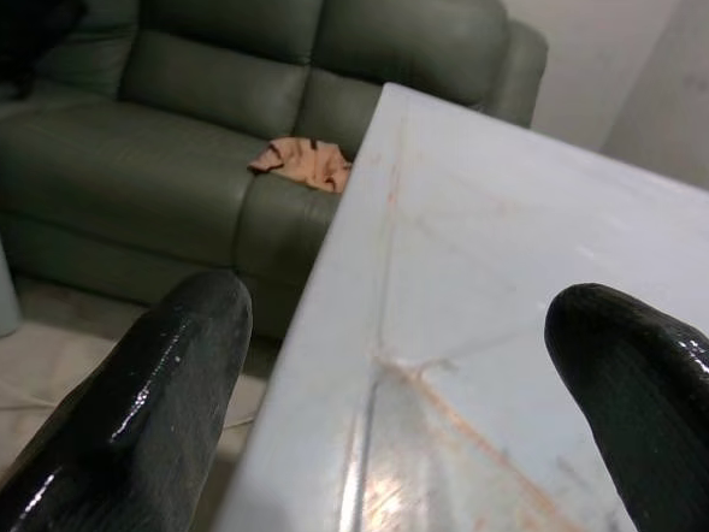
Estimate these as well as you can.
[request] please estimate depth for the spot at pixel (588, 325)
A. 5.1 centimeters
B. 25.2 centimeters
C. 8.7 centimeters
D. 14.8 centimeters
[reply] C. 8.7 centimeters
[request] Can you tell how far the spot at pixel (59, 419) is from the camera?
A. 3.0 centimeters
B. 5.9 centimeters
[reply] B. 5.9 centimeters
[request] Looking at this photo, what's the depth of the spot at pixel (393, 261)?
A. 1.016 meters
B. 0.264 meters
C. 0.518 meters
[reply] B. 0.264 meters
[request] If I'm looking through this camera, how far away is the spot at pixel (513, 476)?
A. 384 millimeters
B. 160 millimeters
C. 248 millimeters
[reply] B. 160 millimeters
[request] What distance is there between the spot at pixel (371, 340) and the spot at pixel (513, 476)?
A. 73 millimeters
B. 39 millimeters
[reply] A. 73 millimeters
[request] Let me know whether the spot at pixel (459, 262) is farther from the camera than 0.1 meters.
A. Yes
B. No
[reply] A. Yes
